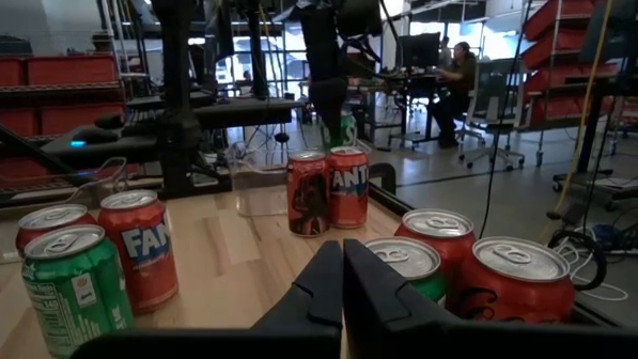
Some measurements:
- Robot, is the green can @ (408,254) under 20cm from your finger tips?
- Yes.
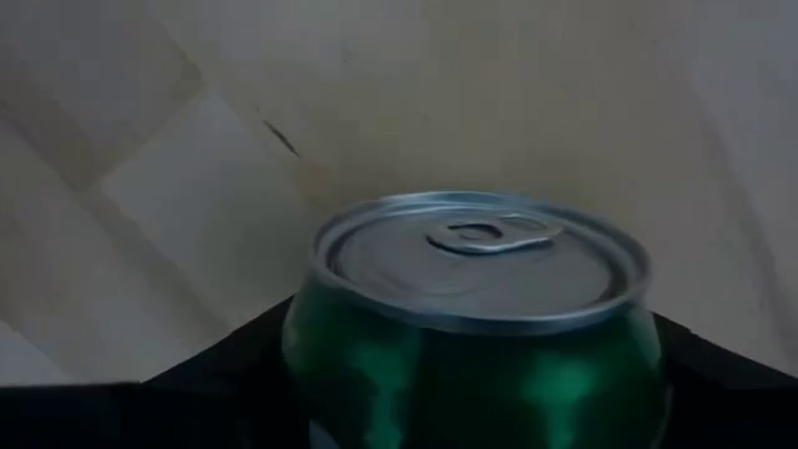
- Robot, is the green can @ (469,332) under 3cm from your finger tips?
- No.
